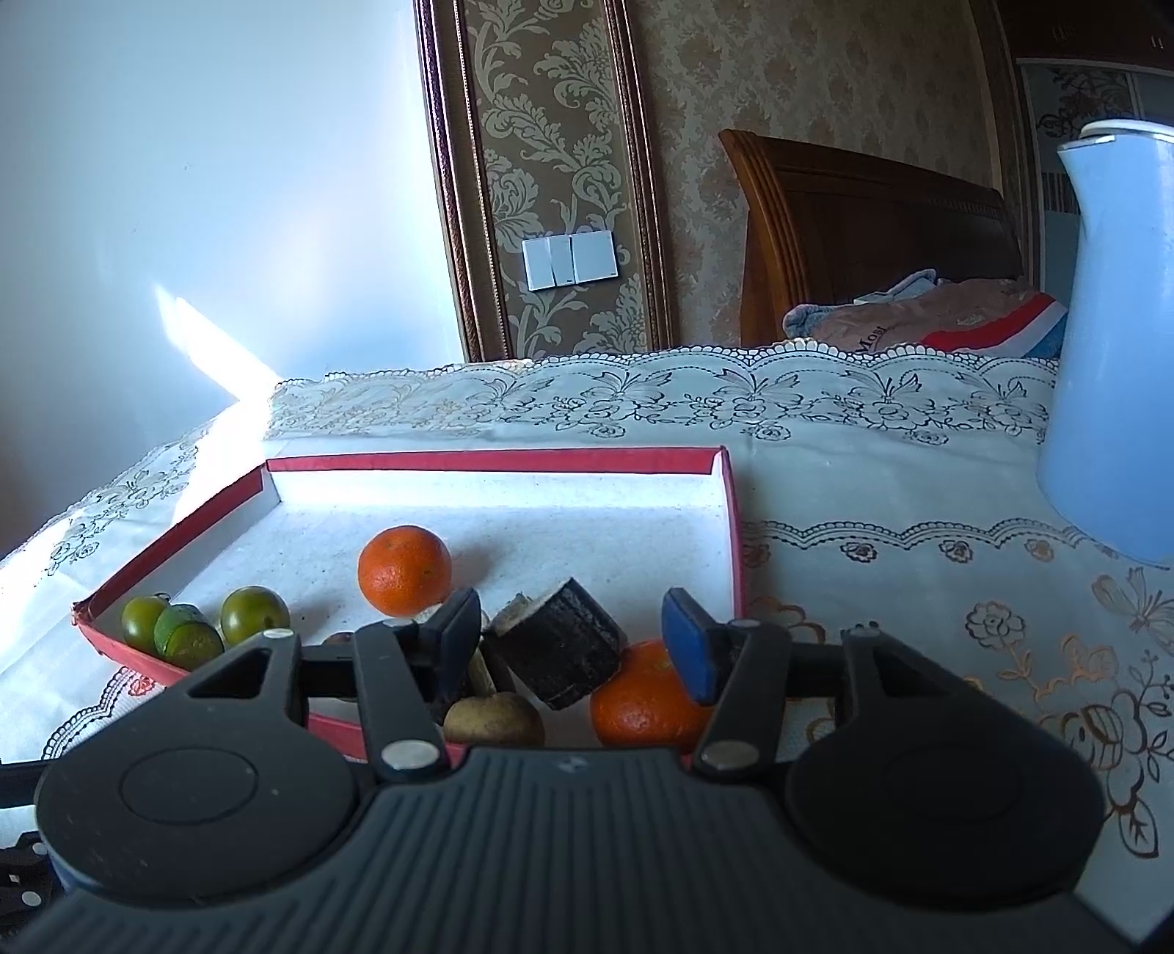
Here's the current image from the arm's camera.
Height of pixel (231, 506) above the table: 2.1cm
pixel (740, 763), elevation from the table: 9.7cm
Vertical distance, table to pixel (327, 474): 2.3cm
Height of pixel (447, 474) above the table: 2.2cm
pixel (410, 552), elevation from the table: 3.0cm
